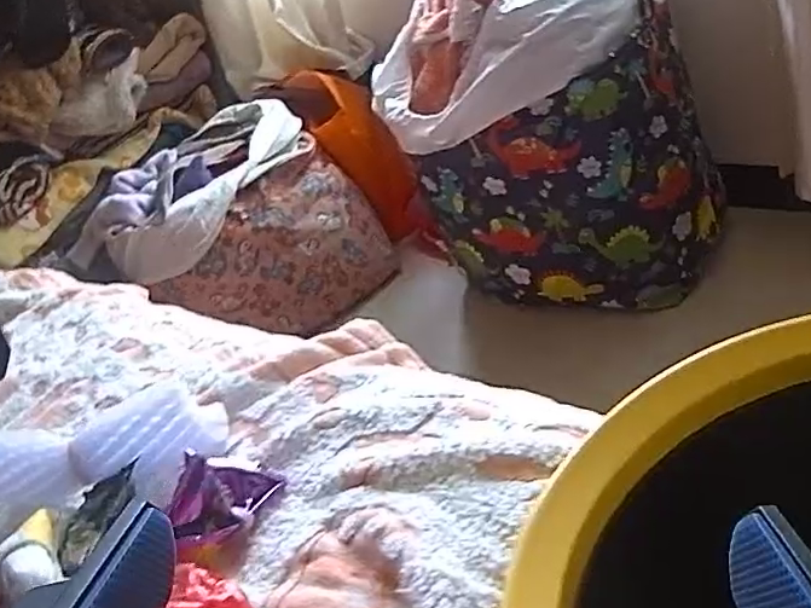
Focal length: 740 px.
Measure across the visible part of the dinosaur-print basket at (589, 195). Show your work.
True size ≈ 49.7 cm
Edges: (475, 285), (697, 116)
Size in pixels = √((697 − 475)² + (285 − 116)²) = 279 px
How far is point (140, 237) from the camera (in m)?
1.312
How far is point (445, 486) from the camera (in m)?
0.308
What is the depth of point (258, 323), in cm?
144.2
